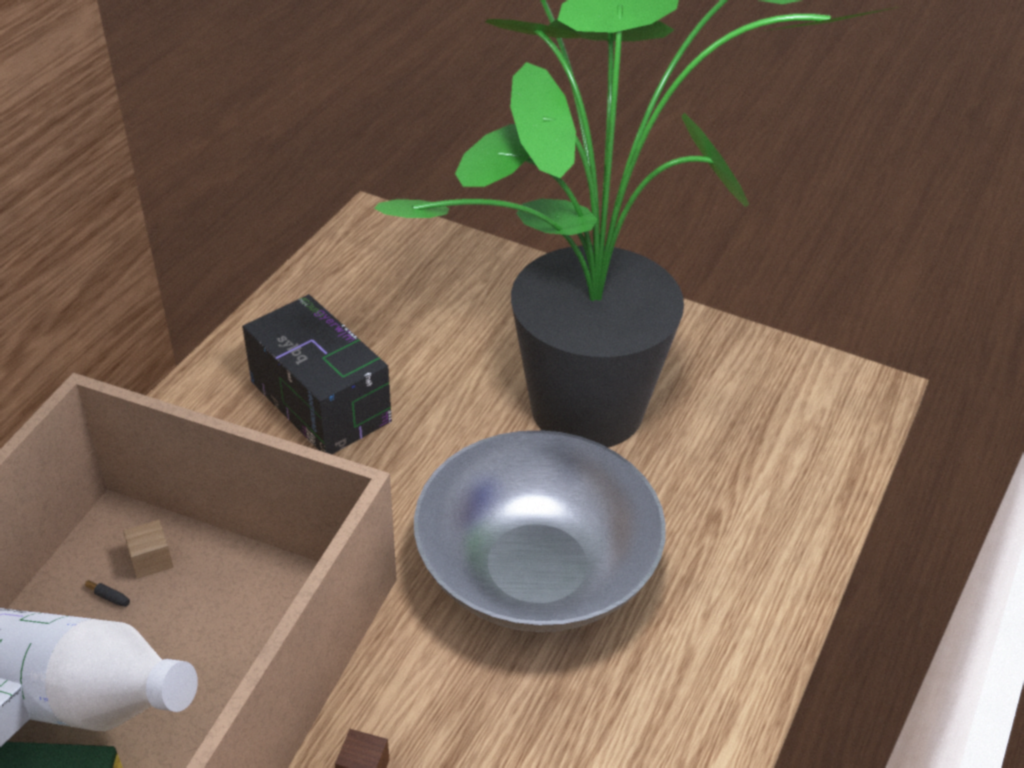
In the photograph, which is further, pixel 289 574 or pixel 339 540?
pixel 289 574

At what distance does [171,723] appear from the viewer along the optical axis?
2.864 feet

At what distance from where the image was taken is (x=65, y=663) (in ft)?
2.560

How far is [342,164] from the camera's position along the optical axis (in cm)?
301.5

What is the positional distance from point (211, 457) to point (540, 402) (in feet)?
0.891

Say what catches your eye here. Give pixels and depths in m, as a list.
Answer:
- box (318, 374): 1.033 m
- bowl (539, 530): 1.002 m

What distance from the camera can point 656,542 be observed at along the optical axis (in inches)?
37.13

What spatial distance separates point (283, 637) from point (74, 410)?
0.924 ft

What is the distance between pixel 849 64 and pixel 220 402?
2718 mm

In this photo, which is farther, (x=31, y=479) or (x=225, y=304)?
(x=225, y=304)

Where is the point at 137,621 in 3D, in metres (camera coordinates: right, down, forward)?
(-0.273, 0.173, 0.933)

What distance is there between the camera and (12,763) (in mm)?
817

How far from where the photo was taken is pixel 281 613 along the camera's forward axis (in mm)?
941

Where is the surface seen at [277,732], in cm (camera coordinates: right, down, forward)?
(-15.0, 22.3, 81.7)

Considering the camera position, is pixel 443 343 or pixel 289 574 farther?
pixel 443 343

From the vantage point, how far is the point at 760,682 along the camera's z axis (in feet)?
2.989

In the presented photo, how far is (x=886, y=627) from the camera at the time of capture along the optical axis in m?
2.094

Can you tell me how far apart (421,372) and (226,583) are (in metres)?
0.272
